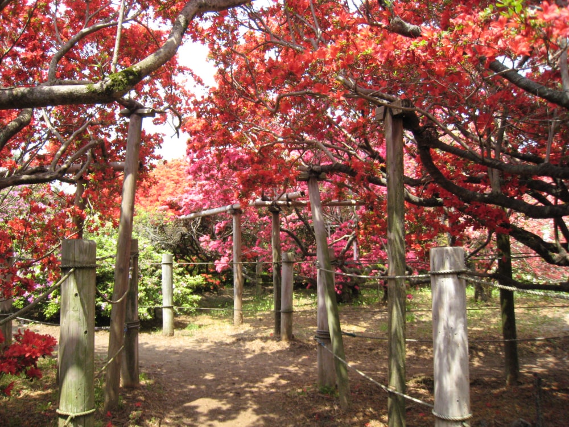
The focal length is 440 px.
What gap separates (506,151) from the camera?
15.7ft

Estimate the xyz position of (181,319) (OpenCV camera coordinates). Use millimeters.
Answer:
(-2189, 2249, 9477)

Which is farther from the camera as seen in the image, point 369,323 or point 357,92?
point 369,323

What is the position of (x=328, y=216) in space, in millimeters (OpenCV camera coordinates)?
(1012, 72, 10203)

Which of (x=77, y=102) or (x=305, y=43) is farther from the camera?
(x=305, y=43)

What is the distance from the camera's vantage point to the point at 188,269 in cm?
1224

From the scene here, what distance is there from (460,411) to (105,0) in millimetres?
5728

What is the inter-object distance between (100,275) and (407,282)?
6865 mm

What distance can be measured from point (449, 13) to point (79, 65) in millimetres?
4433

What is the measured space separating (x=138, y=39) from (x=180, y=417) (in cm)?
485

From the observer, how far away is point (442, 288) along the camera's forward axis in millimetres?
2240

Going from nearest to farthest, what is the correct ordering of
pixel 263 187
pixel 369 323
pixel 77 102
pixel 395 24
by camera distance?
pixel 77 102
pixel 395 24
pixel 263 187
pixel 369 323

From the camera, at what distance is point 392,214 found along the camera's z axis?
348cm

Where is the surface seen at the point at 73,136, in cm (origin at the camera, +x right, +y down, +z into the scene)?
(-196, -71, 413)

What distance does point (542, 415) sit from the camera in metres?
3.77

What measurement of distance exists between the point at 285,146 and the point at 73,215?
2854 millimetres

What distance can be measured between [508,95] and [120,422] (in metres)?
4.24

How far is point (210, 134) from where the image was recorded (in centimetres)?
684

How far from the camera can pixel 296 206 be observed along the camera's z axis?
8.23 metres

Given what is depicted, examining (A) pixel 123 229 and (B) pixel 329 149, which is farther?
(B) pixel 329 149

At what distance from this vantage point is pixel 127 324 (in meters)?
4.75

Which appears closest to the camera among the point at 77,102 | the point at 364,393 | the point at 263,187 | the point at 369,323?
the point at 77,102

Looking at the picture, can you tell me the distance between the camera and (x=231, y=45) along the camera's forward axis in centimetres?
601
